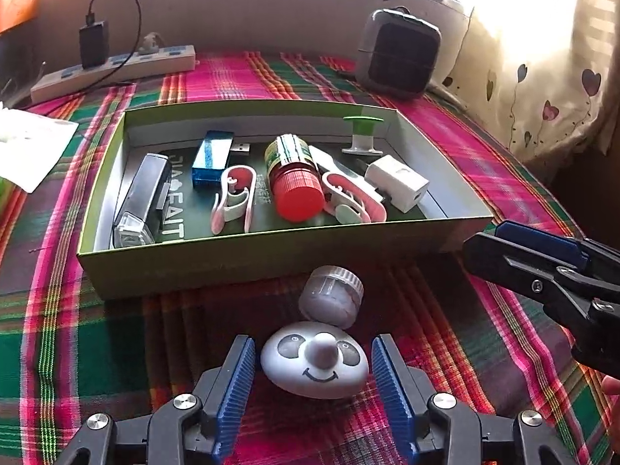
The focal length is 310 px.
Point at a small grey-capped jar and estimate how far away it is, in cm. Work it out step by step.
Pixel: (332, 295)
Endpoints: (303, 288), (361, 303)
Apparent size = sqrt((361 - 303)^2 + (303 - 288)^2) = 60 px
True size ≈ 2.7 cm
Depth = focal length * true size / apparent size = 310 * 2.7 / 60 = 13.9 cm
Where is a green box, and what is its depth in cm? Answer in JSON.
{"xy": [263, 259], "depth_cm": 14.1}
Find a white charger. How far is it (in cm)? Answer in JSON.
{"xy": [398, 181], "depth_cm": 20.4}
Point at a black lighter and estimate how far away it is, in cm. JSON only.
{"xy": [144, 197], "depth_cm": 13.9}
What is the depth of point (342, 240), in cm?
14.9
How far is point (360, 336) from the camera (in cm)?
14.9
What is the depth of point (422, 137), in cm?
23.7
